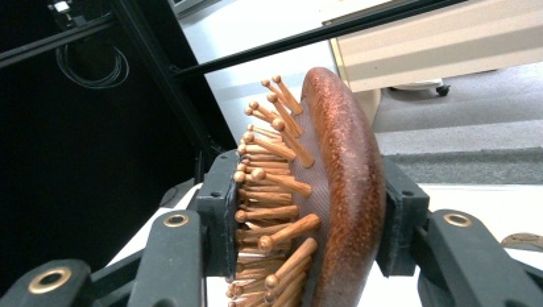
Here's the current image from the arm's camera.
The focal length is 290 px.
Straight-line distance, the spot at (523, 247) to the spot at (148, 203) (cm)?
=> 145.6 cm
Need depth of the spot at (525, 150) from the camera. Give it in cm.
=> 110.3 cm
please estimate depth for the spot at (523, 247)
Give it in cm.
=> 27.4 cm
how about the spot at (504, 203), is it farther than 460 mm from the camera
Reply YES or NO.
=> NO
